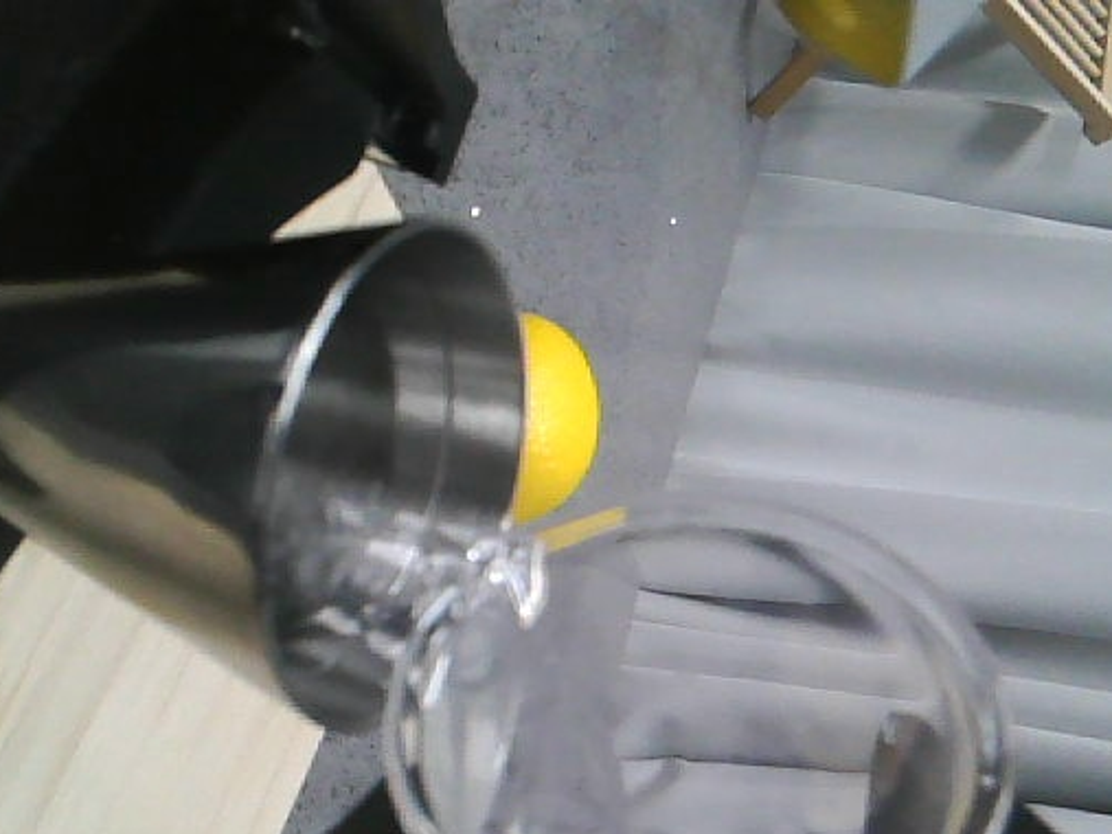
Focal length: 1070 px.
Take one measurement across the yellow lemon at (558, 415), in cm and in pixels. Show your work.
Actual size ≈ 6.3 cm
Edges: (553, 510), (563, 330)
Size in the image = √((563 - 553)² + (510 - 330)²) = 180 px
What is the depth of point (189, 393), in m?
0.081
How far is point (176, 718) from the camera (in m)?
0.279
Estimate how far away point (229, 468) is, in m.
0.078
